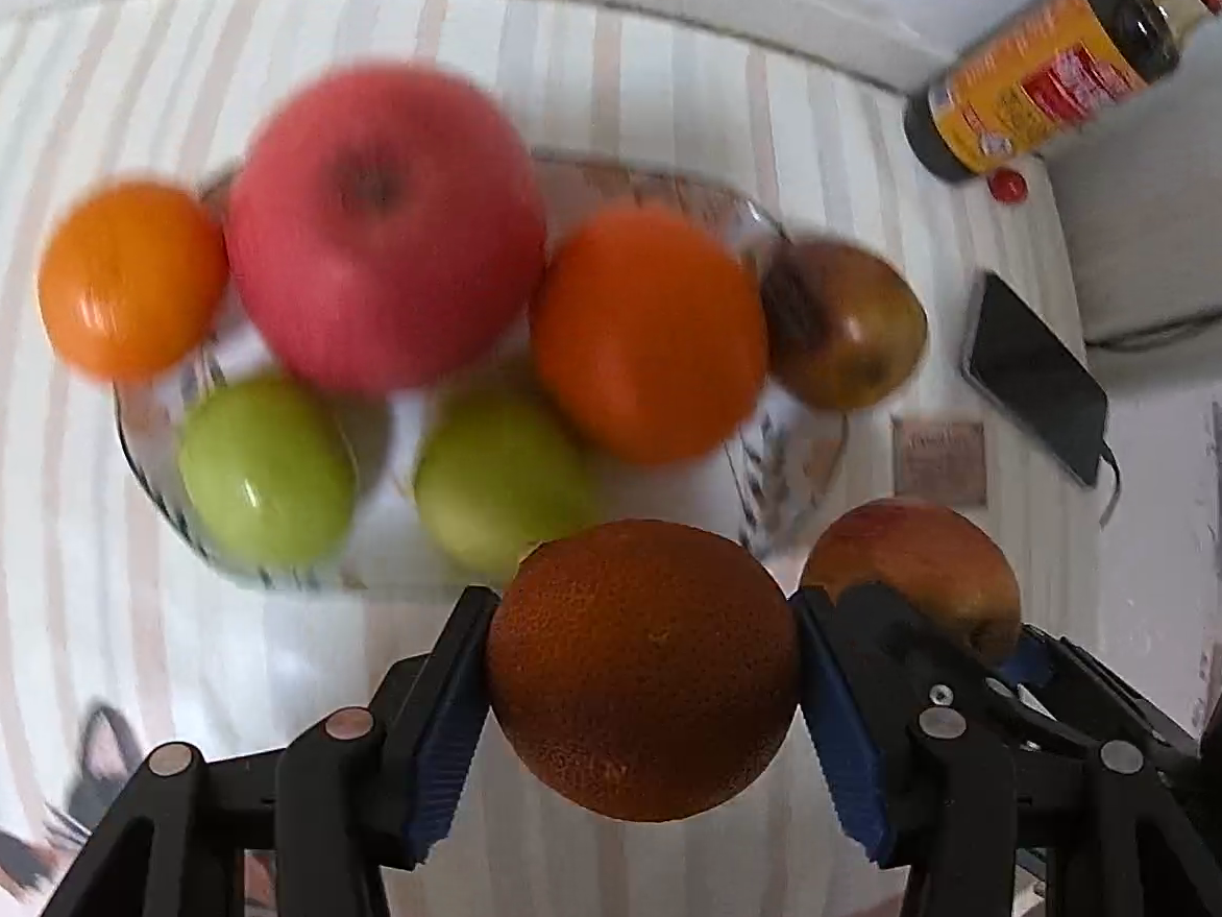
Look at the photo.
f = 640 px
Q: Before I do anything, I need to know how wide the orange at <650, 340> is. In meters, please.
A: About 0.074 meters
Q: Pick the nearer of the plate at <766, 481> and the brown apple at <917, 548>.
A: The brown apple
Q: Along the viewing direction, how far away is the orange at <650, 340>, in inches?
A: About 6.8 inches
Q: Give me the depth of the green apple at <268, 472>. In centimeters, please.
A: About 15.0 centimeters
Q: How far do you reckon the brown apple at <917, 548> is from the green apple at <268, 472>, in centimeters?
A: About 17.4 centimeters
